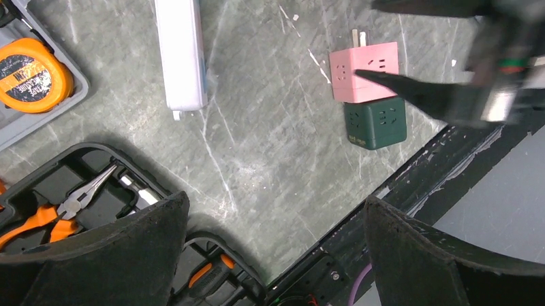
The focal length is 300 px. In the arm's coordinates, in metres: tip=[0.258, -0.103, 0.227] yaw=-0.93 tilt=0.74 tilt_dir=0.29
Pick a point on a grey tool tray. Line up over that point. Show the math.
Grey tool tray: at (18, 124)
Going straight down, the gripper lands at: (230, 144)
Error right in the image ≈ -0.197 m
Error up in the image ≈ 0.028 m
Image right, in the arm's axes = (cos(yaw), sin(yaw)) = (cos(-0.93), sin(-0.93)) = (0.598, -0.802)
Image up, in the arm's axes = (-sin(yaw), cos(yaw)) = (0.802, 0.598)
Move = error right × image right + error up × image up = -0.197 × (0.598, -0.802) + 0.028 × (0.802, 0.598) = (-0.095, 0.175) m
New position = tip + move = (0.258, -0.103) + (-0.095, 0.175) = (0.163, 0.072) m
Length of the move = √((-0.095)² + 0.175²) = 0.199 m
Already lined up (within 0.02 m)? 0.199 ≥ 0.02, so no
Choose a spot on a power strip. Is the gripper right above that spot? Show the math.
Power strip: at (177, 86)
Going straight down, the gripper lands at: (230, 144)
Error right in the image ≈ -0.051 m
Error up in the image ≈ 0.062 m
Image right, in the arm's axes = (cos(yaw), sin(yaw)) = (cos(-0.93), sin(-0.93)) = (0.598, -0.802)
Image up, in the arm's axes = (-sin(yaw), cos(yaw)) = (0.802, 0.598)
Move = error right × image right + error up × image up = -0.051 × (0.598, -0.802) + 0.062 × (0.802, 0.598) = (0.019, 0.078) m
New position = tip + move = (0.258, -0.103) + (0.019, 0.078) = (0.277, -0.025) m
Length of the move = √(0.019² + 0.078²) = 0.080 m
Lined up (within 0.02 m)? 0.080 ≥ 0.02, so no
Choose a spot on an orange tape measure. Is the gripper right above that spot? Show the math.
Orange tape measure: at (37, 81)
Going straight down, the gripper lands at: (230, 144)
Error right in the image ≈ -0.174 m
Error up in the image ≈ 0.066 m
Image right, in the arm's axes = (cos(yaw), sin(yaw)) = (cos(-0.93), sin(-0.93)) = (0.598, -0.802)
Image up, in the arm's axes = (-sin(yaw), cos(yaw)) = (0.802, 0.598)
Move = error right × image right + error up × image up = -0.174 × (0.598, -0.802) + 0.066 × (0.802, 0.598) = (-0.051, 0.179) m
New position = tip + move = (0.258, -0.103) + (-0.051, 0.179) = (0.207, 0.076) m
Length of the move = √((-0.051)² + 0.179²) = 0.186 m
Lined up (within 0.02 m)? 0.186 ≥ 0.02, so no
